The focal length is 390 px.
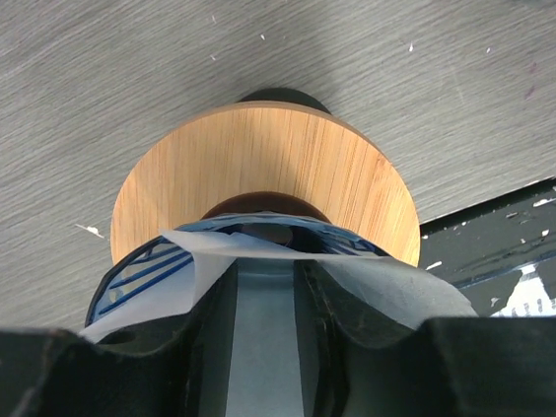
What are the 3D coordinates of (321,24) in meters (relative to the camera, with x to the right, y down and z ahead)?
(0.027, -0.115, 0.243)

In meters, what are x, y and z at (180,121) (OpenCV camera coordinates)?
(-0.068, -0.060, 0.270)

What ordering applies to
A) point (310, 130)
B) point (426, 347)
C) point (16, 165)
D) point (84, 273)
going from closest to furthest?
point (426, 347) → point (310, 130) → point (16, 165) → point (84, 273)

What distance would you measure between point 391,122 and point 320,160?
0.519 ft

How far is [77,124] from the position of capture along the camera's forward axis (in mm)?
271

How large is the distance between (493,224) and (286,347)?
0.770ft

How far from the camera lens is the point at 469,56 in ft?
0.82

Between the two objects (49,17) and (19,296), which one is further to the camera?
(19,296)

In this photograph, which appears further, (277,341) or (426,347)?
(277,341)

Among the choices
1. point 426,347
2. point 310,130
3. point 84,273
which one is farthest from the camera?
point 84,273

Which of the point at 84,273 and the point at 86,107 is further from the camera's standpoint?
the point at 84,273

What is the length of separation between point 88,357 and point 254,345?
0.371 ft

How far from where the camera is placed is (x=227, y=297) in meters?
0.12

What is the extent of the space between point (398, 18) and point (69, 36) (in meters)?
0.21

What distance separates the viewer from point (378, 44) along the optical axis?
0.812 ft

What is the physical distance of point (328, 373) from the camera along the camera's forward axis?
72 millimetres

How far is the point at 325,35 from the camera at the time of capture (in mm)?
245

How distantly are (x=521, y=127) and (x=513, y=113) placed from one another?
1.3cm

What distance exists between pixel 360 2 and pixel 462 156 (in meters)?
0.13

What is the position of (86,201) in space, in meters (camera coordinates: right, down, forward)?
(-0.148, -0.005, 0.297)

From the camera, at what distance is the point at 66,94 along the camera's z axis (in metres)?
0.26

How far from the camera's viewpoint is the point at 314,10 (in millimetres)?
239

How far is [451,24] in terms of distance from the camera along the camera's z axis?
242 mm
